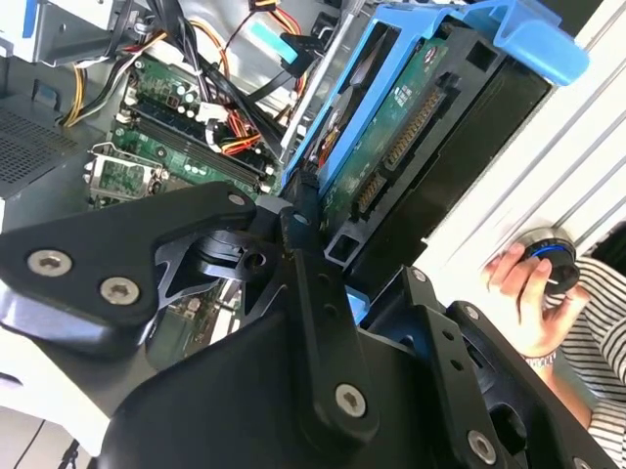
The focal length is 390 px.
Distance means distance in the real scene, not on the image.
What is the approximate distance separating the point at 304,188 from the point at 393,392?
9.4cm

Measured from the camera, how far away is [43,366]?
0.200 feet

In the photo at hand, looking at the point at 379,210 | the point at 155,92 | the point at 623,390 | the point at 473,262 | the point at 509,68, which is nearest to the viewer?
the point at 509,68

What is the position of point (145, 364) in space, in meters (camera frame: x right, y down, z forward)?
(-0.029, 0.023, 0.067)

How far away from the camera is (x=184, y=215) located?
0.093 m

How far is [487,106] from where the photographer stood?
0.327ft

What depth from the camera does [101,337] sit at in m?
0.061

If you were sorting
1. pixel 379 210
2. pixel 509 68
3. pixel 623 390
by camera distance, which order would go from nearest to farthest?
1. pixel 509 68
2. pixel 379 210
3. pixel 623 390

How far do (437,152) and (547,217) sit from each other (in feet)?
1.352

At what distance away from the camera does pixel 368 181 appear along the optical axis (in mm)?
122

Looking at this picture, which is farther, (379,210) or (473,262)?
(473,262)

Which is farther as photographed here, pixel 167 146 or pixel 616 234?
pixel 616 234

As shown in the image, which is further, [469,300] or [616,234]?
[616,234]

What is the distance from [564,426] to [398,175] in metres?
0.074

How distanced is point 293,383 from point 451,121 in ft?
0.256

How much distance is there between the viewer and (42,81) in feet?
1.220

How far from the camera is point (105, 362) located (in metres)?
0.064

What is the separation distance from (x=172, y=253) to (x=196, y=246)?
10 mm

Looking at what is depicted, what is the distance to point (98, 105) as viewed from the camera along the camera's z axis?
367 millimetres

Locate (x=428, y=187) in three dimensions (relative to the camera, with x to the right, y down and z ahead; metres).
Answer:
(0.034, -0.013, 0.112)

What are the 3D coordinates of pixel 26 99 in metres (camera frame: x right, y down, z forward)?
(-0.281, -0.132, 0.379)

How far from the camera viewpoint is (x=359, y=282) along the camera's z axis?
128 mm

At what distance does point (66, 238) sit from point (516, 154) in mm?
434
